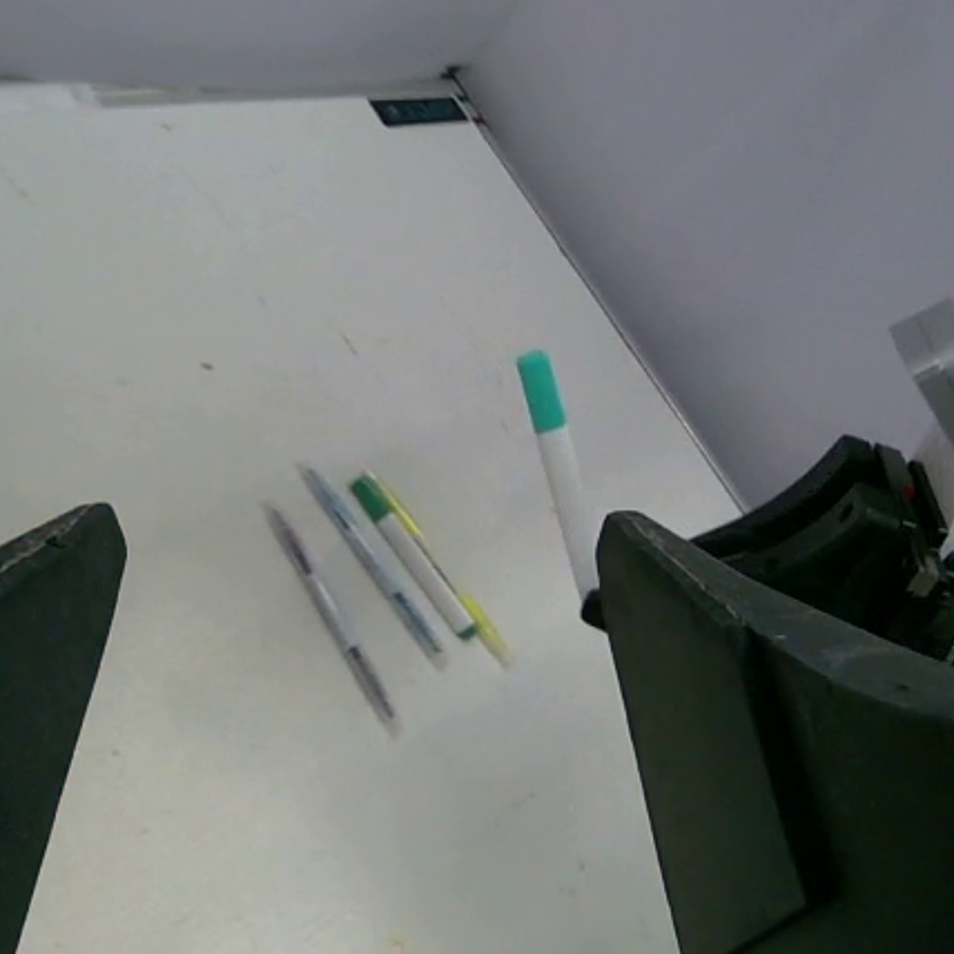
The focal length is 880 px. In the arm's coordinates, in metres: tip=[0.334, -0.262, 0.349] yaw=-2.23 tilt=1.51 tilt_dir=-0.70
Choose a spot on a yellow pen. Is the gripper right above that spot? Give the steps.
Yellow pen: at (489, 634)
Spot straight below the gripper: (25, 841)
Gap right in the image ≈ 0.248 m
Gap up in the image ≈ 0.142 m
Image right, in the arm's axes = (cos(yaw), sin(yaw)) = (cos(-2.23), sin(-2.23)) = (-0.612, -0.790)
Image up, in the arm's axes = (-sin(yaw), cos(yaw)) = (0.790, -0.612)
Move = gap right × image right + gap up × image up = 0.248 × (-0.612, -0.790) + 0.142 × (0.790, -0.612) = (-0.040, -0.283) m
Goal = tip + move = (0.334, -0.262) + (-0.040, -0.283) = (0.294, -0.545) m
Length of the move = √((-0.040)² + (-0.283)²) = 0.286 m
Lined up (within 0.02 m)? 0.286 ≥ 0.02, so no
